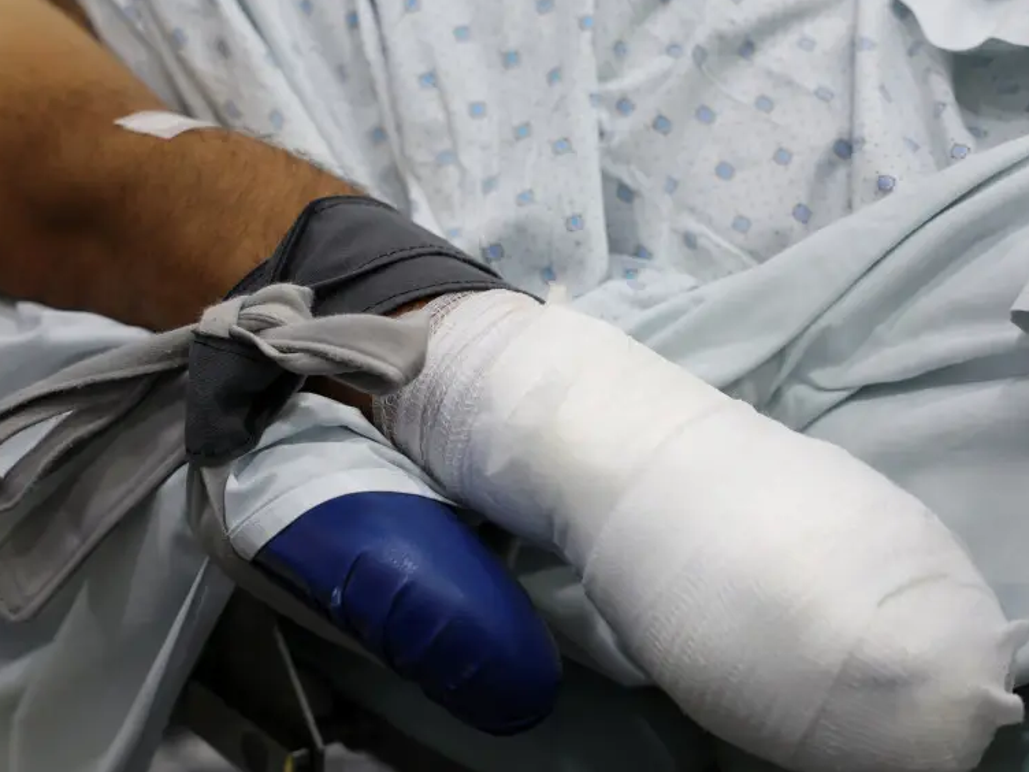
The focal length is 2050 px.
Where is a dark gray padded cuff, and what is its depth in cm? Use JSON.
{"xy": [338, 284], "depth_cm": 75.0}
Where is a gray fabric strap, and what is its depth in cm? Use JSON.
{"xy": [147, 442], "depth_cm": 78.7}
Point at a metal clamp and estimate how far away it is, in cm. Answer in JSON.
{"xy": [256, 705], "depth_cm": 88.3}
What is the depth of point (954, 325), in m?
0.76
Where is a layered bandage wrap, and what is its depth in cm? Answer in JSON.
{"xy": [717, 545], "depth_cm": 64.7}
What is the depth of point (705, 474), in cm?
66.0
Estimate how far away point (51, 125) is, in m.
0.88
